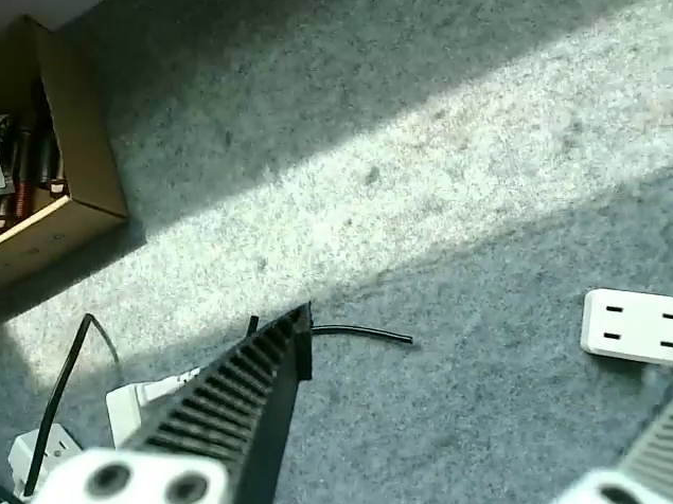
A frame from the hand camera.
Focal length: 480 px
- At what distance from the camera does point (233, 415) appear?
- It's roughly 0.09 meters from the lens.
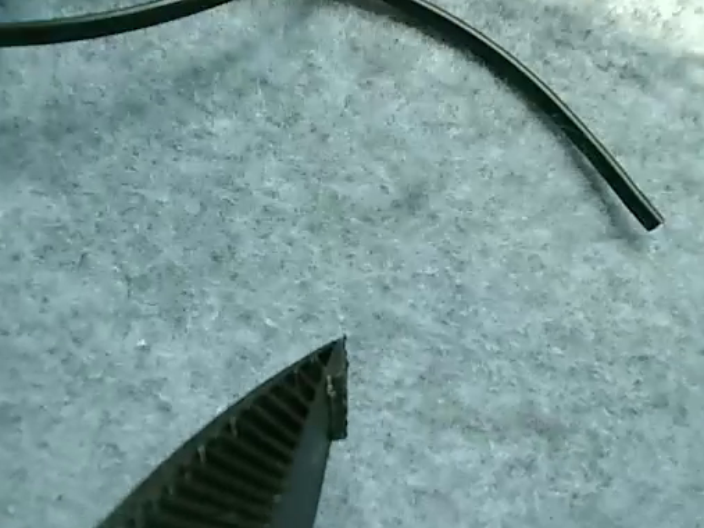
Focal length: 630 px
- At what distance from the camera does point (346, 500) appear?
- It's roughly 0.15 meters from the lens.
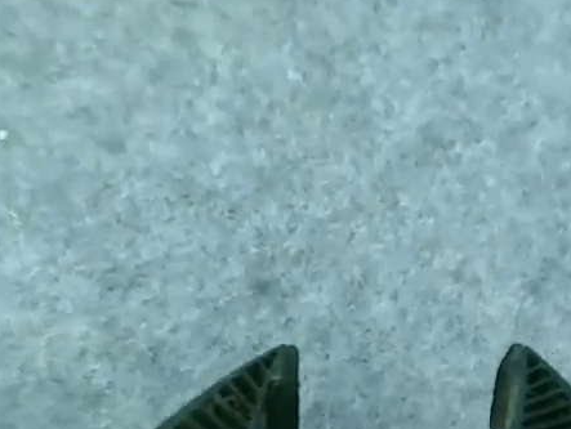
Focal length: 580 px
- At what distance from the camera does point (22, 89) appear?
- It's roughly 0.14 meters from the lens.
